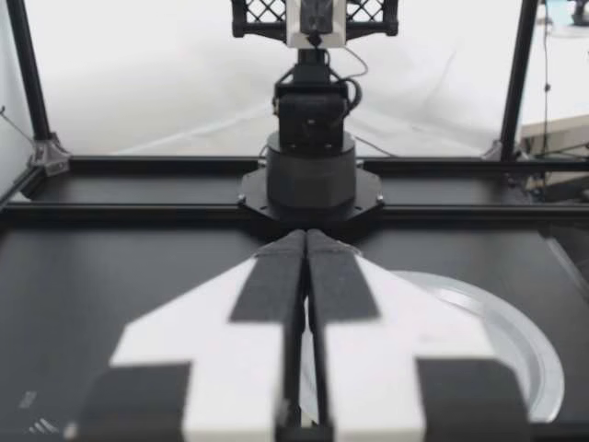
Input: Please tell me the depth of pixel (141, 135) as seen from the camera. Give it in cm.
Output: 105.1 cm
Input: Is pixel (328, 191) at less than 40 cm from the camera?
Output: nope
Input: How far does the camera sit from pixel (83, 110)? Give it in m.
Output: 0.994 m
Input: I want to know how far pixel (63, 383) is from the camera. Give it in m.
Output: 0.528 m
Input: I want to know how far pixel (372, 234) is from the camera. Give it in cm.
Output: 76.7 cm
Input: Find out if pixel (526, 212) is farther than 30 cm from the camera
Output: yep
